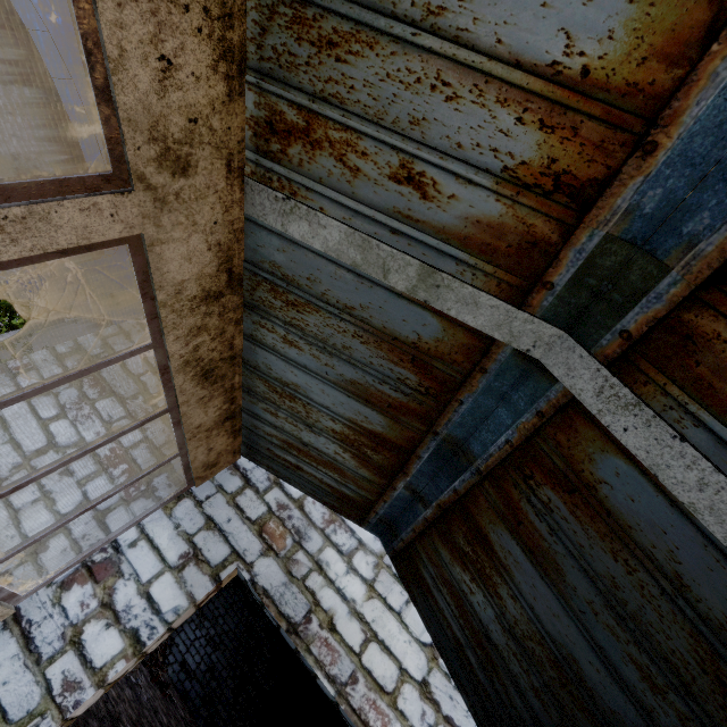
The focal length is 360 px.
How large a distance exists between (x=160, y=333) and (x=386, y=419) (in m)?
1.61

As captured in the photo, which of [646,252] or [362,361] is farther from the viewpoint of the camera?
[362,361]

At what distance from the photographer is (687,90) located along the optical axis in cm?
111

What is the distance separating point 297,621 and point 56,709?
1.78m

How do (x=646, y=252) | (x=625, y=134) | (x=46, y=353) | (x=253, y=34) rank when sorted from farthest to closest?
(x=46, y=353), (x=253, y=34), (x=646, y=252), (x=625, y=134)

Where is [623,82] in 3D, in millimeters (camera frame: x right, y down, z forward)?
(825, -894, 1155)

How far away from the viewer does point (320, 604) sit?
347cm

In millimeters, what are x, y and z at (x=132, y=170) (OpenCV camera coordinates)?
(-971, -808, 1526)

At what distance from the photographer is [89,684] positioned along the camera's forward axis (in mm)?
2770

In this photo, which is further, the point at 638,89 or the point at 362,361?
the point at 362,361

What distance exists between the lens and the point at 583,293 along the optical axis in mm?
1587

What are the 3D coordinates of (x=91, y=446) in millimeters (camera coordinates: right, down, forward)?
(-1818, 558, 2430)

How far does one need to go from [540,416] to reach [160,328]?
2.25m

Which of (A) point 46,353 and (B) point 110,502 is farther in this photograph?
(A) point 46,353

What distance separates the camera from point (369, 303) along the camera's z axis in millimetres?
2109

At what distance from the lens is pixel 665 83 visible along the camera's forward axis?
1119mm

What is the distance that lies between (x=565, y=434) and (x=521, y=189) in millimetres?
1191

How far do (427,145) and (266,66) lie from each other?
789mm

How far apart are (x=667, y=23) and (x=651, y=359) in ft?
3.55

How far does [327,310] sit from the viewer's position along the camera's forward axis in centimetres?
228

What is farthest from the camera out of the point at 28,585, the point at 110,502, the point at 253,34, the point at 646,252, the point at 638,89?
the point at 110,502

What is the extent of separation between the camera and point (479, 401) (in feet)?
7.24

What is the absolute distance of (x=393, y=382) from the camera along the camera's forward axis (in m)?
2.42
